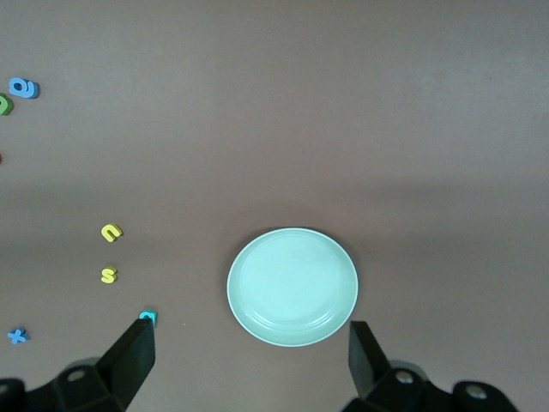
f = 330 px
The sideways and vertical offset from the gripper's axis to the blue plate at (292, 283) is 4.0cm right and 10.1cm down.
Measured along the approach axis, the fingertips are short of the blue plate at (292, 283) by 34.9cm.
